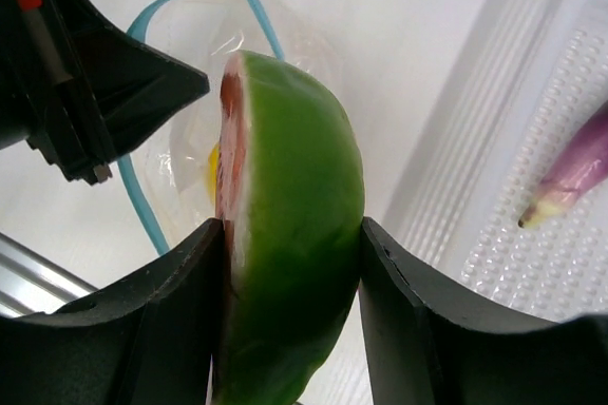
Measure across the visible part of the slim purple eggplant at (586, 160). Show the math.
Real span ≈ 3.7 cm
Endpoints: (569, 143), (605, 178)
Span in pixels = √((605 - 569)² + (178 - 143)²) = 50 px
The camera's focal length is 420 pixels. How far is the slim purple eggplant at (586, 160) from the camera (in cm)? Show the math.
Depth = focal length × real span / span in pixels = 420 × 3.7 / 50 = 31.1 cm
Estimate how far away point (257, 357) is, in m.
0.115
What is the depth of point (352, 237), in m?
0.127
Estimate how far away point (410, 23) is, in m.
0.370
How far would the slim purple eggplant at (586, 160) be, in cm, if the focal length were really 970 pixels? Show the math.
Depth = focal length × real span / span in pixels = 970 × 3.7 / 50 = 71.8 cm
